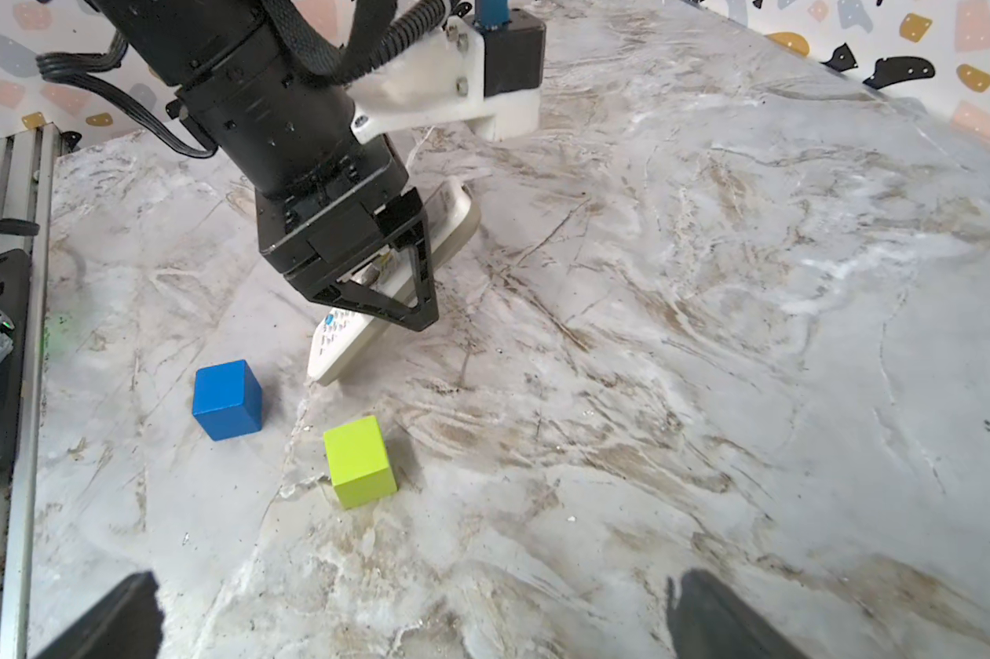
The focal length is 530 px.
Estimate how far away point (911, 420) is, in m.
0.283
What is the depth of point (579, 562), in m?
0.256
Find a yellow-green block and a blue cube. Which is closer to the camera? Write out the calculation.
Yellow-green block: at (354, 445), depth ≈ 27.4 cm
Blue cube: at (228, 392), depth ≈ 30.2 cm
Depths: 27.4 < 30.2
Answer: yellow-green block
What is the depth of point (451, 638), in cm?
24.1
